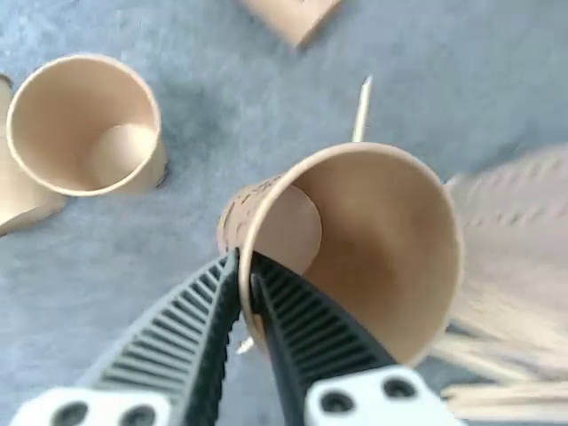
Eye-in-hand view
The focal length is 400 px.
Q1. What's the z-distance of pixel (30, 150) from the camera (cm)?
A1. Roughly 21.2 centimeters.

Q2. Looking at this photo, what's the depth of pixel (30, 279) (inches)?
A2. Roughly 10.8 inches.

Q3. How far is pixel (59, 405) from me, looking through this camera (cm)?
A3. Roughly 7.2 centimeters.

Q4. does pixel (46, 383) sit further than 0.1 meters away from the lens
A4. Yes.

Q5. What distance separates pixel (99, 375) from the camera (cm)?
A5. Roughly 8.2 centimeters.

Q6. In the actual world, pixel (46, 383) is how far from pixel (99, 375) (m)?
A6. Roughly 0.236 meters.

